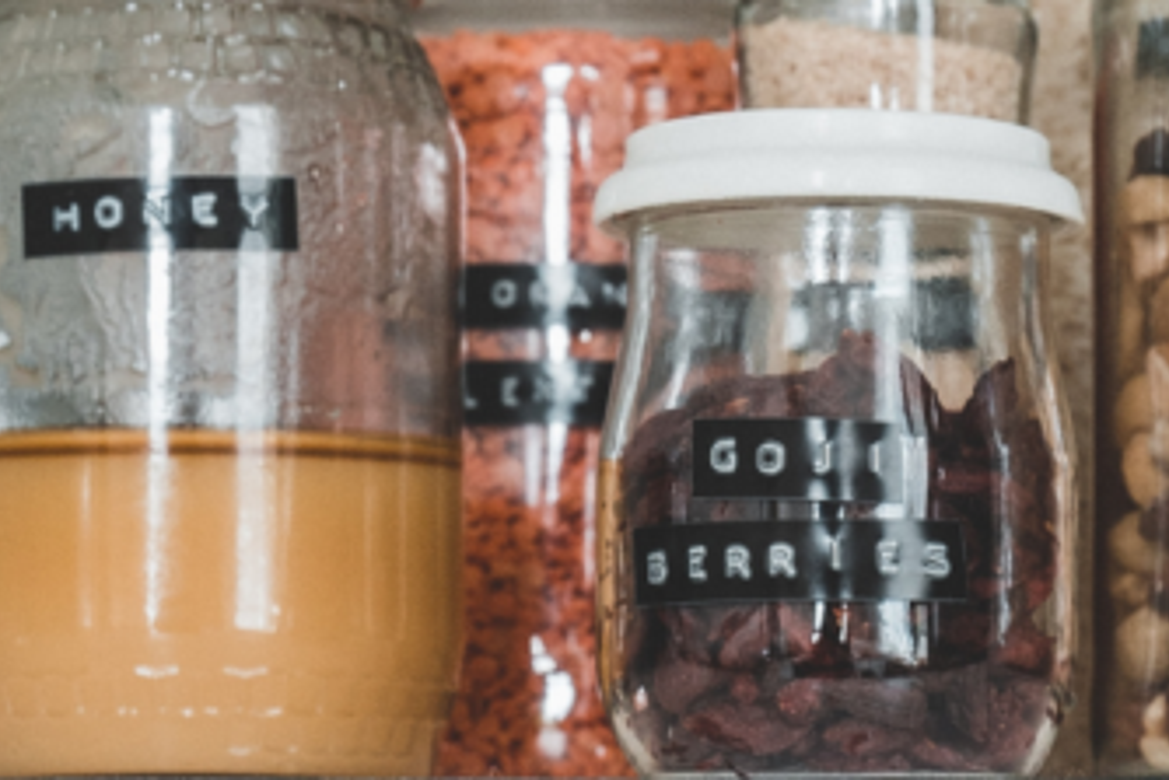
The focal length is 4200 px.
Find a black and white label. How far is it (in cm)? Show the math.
Position in the image: (806, 564)
Endpoints: (631, 564), (985, 564)
Apparent size = 985 − 631 = 354 px
Physical size ≈ 4.7 cm
Depth = focal length × physical size ÷ apparent size = 4200 × 4.7 ÷ 354 = 55.8 cm
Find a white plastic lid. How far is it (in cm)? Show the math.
Position in the image: (834, 162)
Endpoints: (607, 176), (1051, 162)
Apparent size = √((1051 − 607)² + (176 − 162)²) = 444 px
Physical size ≈ 6.0 cm
Depth = focal length × physical size ÷ apparent size = 4200 × 6.0 ÷ 444 = 56.8 cm
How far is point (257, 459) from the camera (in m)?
0.60
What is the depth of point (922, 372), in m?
0.58
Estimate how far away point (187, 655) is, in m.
0.60
